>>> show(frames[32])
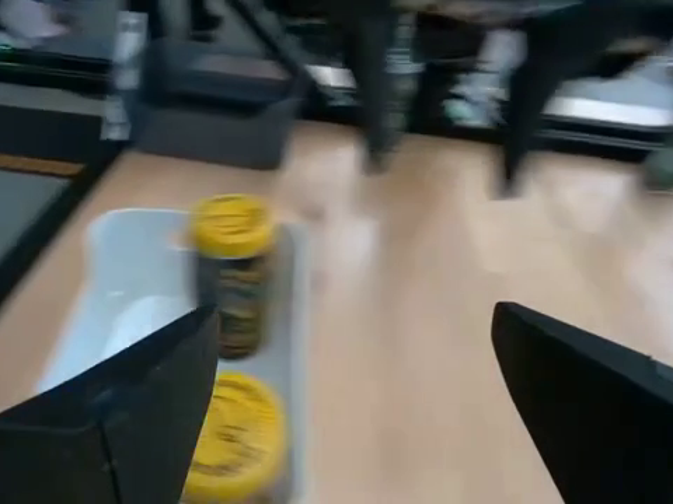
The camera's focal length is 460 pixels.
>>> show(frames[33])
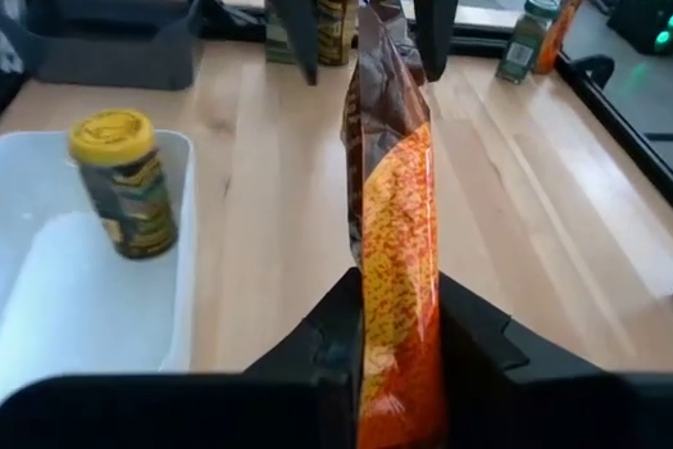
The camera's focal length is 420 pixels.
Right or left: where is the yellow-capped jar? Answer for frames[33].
left
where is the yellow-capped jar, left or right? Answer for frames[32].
left
